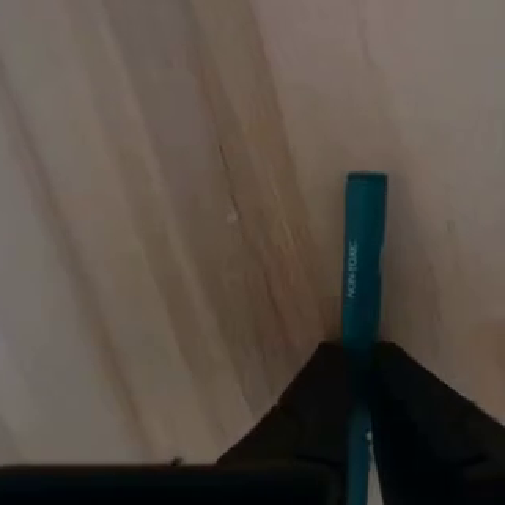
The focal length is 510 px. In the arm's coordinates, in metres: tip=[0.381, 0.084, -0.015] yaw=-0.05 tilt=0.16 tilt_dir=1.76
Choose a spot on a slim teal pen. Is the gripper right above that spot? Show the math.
Slim teal pen: at (364, 247)
Going straight down, the gripper lands at: (368, 370)
Error right in the picture ≈ -0.001 m
Error up in the picture ≈ 0.027 m
Picture right, in the arm's axes = (cos(yaw), sin(yaw)) = (cos(-0.05), sin(-0.05)) = (0.999, -0.050)
Picture up, in the arm's axes = (-sin(yaw), cos(yaw)) = (0.050, 0.999)
Move = error right × picture right + error up × picture up = -0.001 × (0.999, -0.050) + 0.027 × (0.050, 0.999) = (0.000, 0.027) m
Target = tip + move = (0.381, 0.084) + (0.000, 0.027) = (0.381, 0.111) m
Distance to move = √(0.000² + 0.027²) = 0.027 m
Lined up (within 0.02 m)? 0.027 ≥ 0.02, so no
